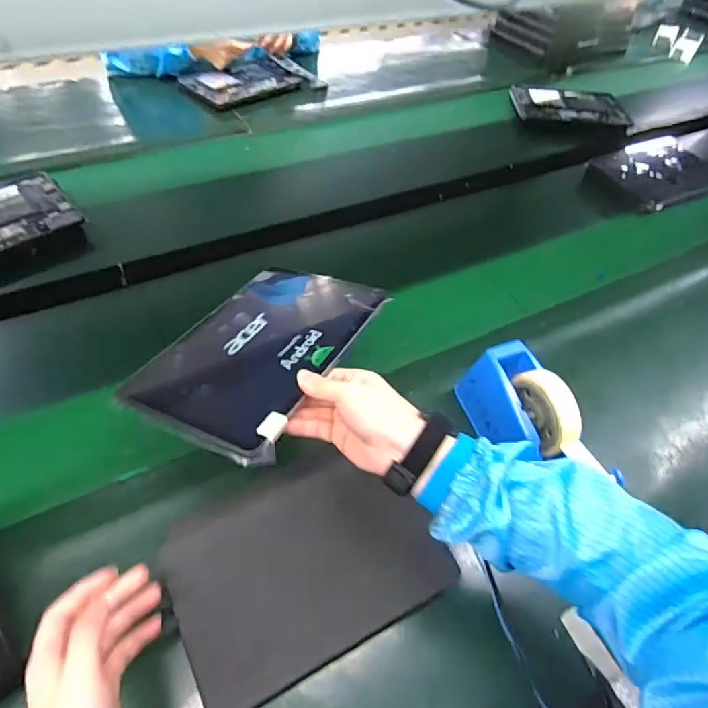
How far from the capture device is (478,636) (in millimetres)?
454

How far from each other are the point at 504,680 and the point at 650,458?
34.7 cm

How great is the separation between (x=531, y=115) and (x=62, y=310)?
104.3 cm

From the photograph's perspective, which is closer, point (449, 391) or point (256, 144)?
point (449, 391)

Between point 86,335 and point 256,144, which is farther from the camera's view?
point 256,144

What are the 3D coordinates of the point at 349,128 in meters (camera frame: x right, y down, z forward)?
(-0.010, -0.494, 1.063)

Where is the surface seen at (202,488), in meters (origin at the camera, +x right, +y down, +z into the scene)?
(-0.163, 0.145, 0.522)

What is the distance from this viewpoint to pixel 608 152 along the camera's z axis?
103.4cm

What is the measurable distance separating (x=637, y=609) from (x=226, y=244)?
69.9 centimetres

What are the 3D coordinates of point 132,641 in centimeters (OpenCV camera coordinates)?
(-17.3, 22.5, 38.0)

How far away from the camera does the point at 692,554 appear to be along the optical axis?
1.019 feet

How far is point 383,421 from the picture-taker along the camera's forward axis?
1.255 feet

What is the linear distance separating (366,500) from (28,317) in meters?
0.52

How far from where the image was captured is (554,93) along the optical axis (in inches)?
45.48

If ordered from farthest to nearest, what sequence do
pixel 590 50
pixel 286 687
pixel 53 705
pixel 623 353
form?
pixel 590 50, pixel 623 353, pixel 286 687, pixel 53 705

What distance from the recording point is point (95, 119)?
1.28 m

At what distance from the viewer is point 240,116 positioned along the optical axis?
3.345 ft

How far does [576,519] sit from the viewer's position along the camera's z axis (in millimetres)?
336

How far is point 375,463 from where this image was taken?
384 millimetres

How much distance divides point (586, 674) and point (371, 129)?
3.371ft

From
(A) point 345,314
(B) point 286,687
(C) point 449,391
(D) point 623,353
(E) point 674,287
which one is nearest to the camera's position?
(B) point 286,687

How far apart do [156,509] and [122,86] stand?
3.254ft

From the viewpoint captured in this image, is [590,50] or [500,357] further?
[590,50]
